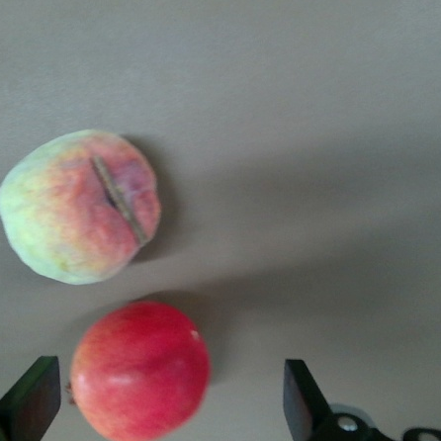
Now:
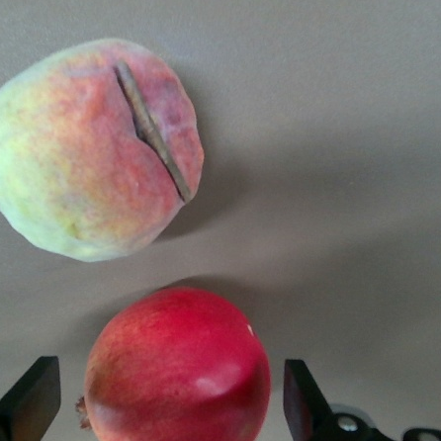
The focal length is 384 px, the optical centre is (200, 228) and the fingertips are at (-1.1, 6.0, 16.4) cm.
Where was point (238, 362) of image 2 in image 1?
[182, 356]
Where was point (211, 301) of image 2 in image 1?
[165, 312]
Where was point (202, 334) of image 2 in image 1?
[155, 336]
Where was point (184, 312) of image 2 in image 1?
[143, 320]
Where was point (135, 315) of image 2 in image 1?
[108, 322]
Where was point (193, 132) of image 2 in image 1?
[151, 193]
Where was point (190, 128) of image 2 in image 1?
[148, 190]
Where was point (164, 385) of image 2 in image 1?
[125, 372]
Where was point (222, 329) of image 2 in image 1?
[172, 333]
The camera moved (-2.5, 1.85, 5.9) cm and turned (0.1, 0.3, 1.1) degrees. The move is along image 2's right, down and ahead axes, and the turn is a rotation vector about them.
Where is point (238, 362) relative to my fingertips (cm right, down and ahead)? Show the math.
In image 1: (182, 356)
Lens distortion: small
Corrected for the turn = (182, 356) rotated by (-0.1, -0.3, -1.1) degrees = (182, 357)
Parallax in x = 182 - 238 = -56 px
Pixels from centre = 182 - 200 = -18 px
Depth = (focal length · move right - pixels from centre · move ahead) / parallax = (384 · (-2.5) - (-18) · 5.9) / (-56) = (-960 - (-106.2)) / (-56) = -853.8 / (-56) = 15.2 cm
Right of the camera = (x - centre x) · depth / focal length = (238 - 200) · 15.2 / 384 = 1.5 cm
Down from the camera = (y - centre y) · depth / focal length = (362 - 228) · 15.2 / 384 = 5.3 cm
Offset = (right, down, depth) - fingertips = (1.5, 5.3, 15.2) - (-1.1, 6.0, 16.4) = (2.6, -0.7, -1.2) cm
Between the fingers? maybe
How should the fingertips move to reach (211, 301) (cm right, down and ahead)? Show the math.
In image 1: (165, 312)
Lens distortion: small
Corrected for the turn = (165, 312) rotated by (-0.1, -0.3, -1.1) degrees = (165, 313)
Parallax in x = 165 - 211 = -46 px
Pixels from centre = 165 - 200 = -35 px
Depth = (focal length · move right - pixels from centre · move ahead) / parallax = (384 · (-2.5) - (-35) · 5.9) / (-46) = (-960 - (-206.5)) / (-46) = -753.5 / (-46) = 16.4 cm
Right of the camera = (x - centre x) · depth / focal length = (211 - 200) · 16.4 / 384 = 0.5 cm
Down from the camera = (y - centre y) · depth / focal length = (301 - 228) · 16.4 / 384 = 3.1 cm
Offset = (right, down, depth) - fingertips = (0.5, 3.1, 16.4) - (-1.1, 6.0, 16.4) = (1.6, -2.9, 0.0) cm
Between the fingers? no
